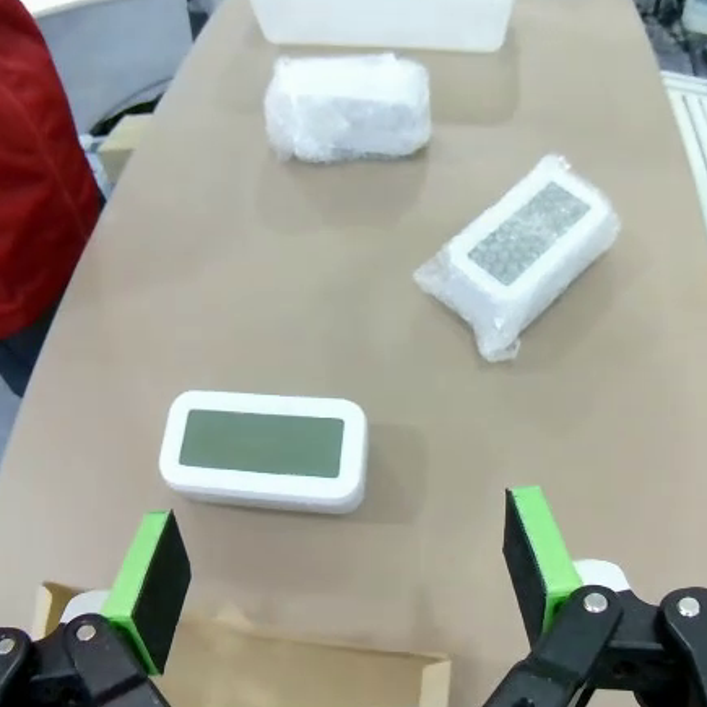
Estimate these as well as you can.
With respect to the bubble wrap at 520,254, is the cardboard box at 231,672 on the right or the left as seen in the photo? left
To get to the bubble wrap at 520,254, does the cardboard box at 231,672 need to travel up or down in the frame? up
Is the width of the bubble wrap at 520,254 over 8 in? no
